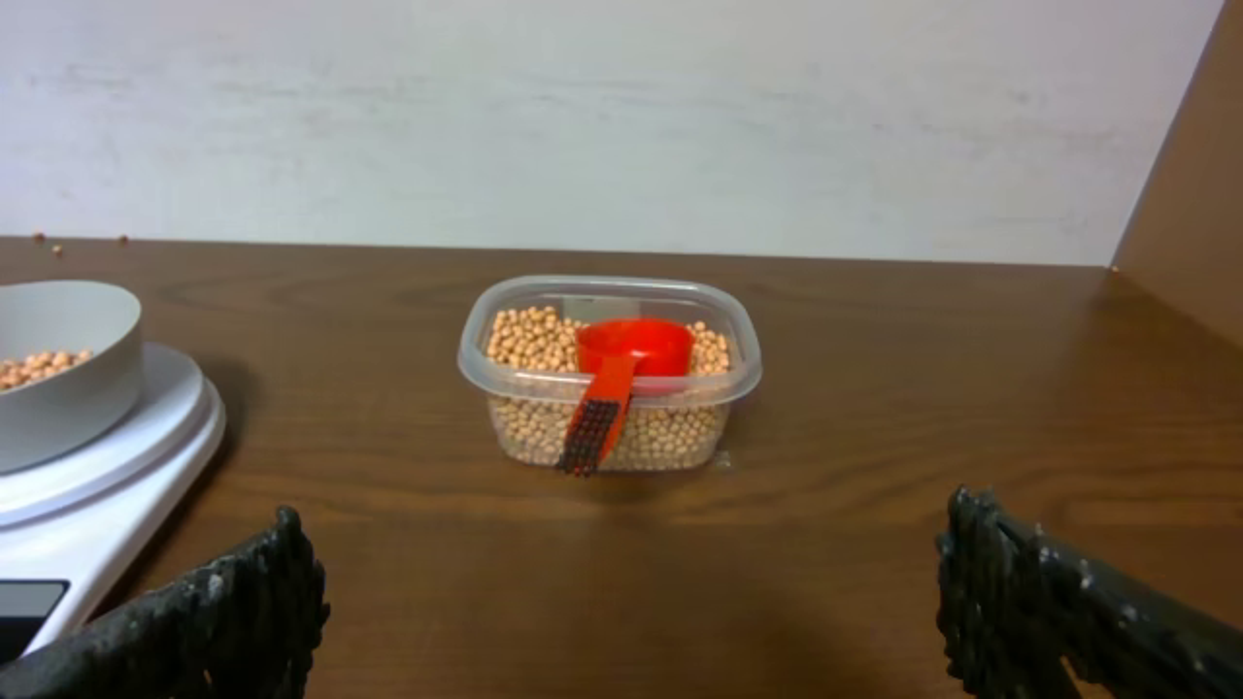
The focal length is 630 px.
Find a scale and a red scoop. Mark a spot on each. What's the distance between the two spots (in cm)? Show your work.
Scale: at (88, 503), depth ≈ 28.5 cm
Red scoop: at (628, 358), depth ≈ 31.3 cm
Difference across the image ≈ 25.6 cm
Depth difference = 31.3 − 28.5 = 2.8 cm
Straight-line distance = √(difference across the image² + depth difference²) = √(25.6² + 2.8²) = 25.8 cm
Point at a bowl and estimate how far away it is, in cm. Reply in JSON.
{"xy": [70, 317], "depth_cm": 33.7}
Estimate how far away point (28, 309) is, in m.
0.332
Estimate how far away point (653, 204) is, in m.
0.593
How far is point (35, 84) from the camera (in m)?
0.521
